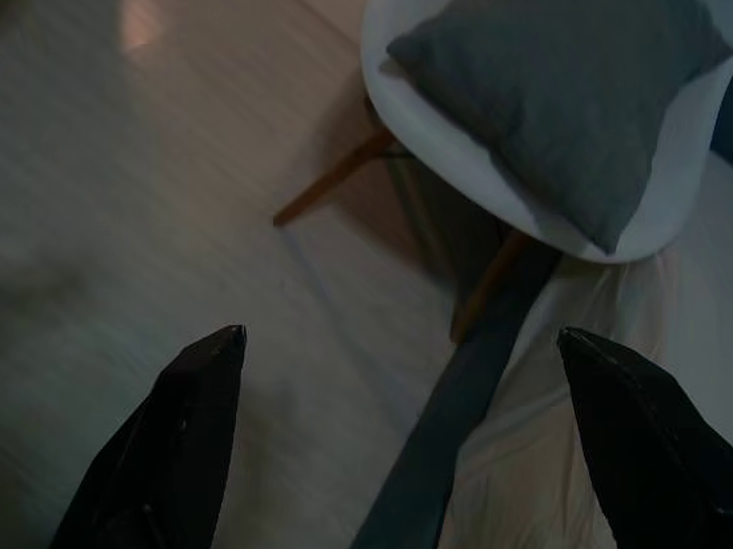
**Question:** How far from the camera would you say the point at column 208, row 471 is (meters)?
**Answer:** 0.086 meters

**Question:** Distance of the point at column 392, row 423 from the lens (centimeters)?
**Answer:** 82.6 centimeters

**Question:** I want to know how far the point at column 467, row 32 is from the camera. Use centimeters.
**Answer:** 49.6 centimeters

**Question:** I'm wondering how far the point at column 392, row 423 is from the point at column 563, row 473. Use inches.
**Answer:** 15.1 inches

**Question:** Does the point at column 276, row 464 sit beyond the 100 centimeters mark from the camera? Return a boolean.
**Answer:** false

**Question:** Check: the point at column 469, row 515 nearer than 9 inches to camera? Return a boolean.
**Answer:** false

